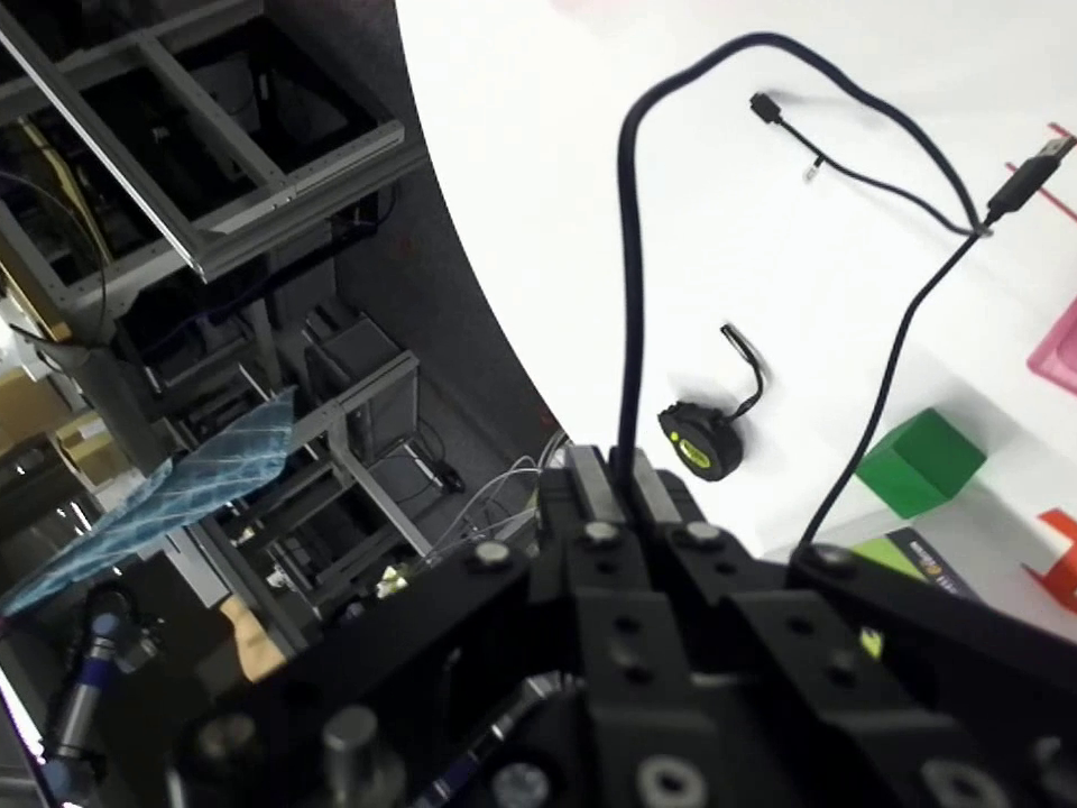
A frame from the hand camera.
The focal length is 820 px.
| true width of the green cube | 2.8 inches |
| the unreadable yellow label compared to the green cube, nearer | The green cube |
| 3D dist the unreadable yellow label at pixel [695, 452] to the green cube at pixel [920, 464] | 10.4 inches |
